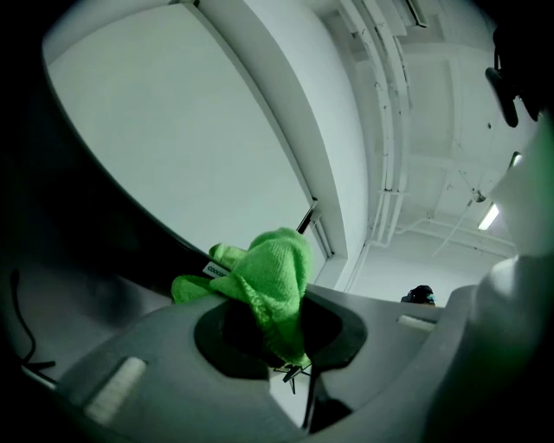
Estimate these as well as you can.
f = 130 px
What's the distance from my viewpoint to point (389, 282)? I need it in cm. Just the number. 170.6
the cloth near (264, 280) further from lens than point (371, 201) nope
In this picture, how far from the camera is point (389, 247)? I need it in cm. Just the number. 207.0
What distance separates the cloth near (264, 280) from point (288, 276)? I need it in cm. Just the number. 1.6
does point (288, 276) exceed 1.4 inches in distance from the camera yep
